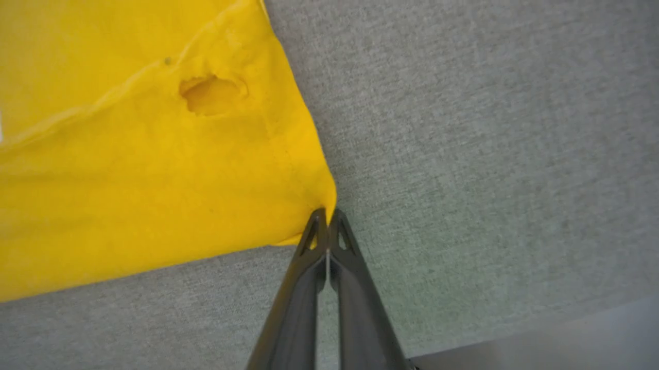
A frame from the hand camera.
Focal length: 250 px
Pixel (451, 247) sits 10.0 cm from the camera.
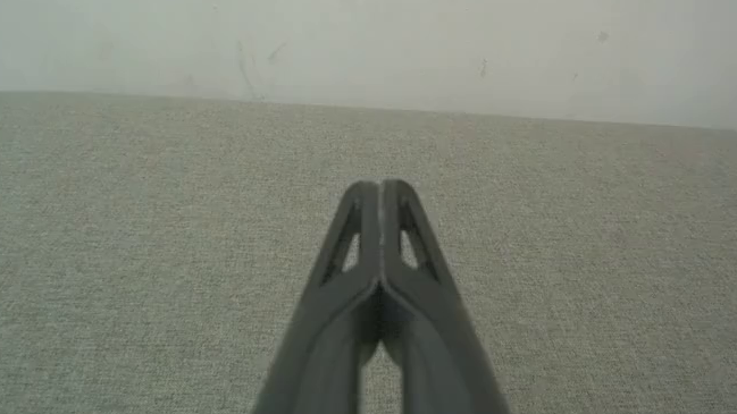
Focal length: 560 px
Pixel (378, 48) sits 58.9 cm from the camera.
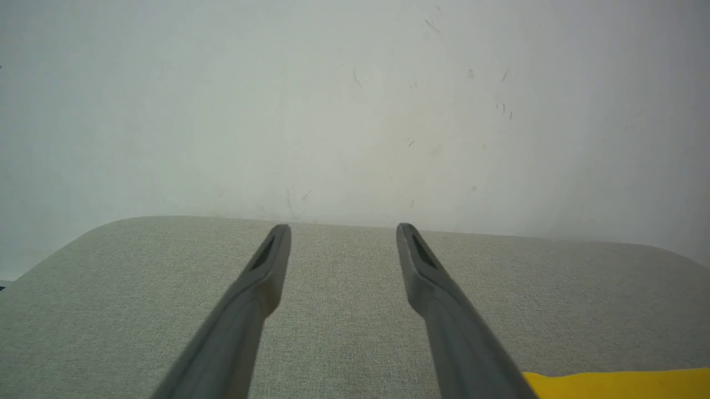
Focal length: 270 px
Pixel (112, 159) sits 54.3 cm from the camera.
